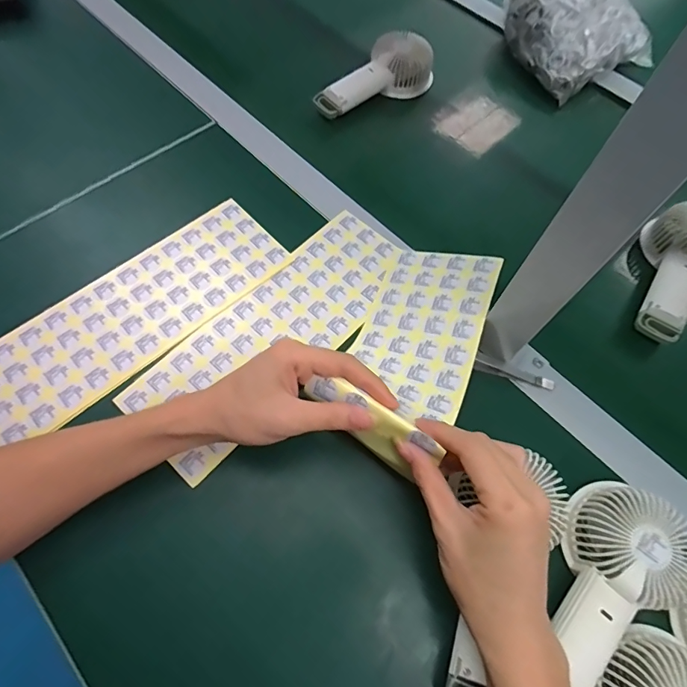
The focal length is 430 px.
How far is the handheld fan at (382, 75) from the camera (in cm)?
55.9
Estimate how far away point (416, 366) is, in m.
0.35
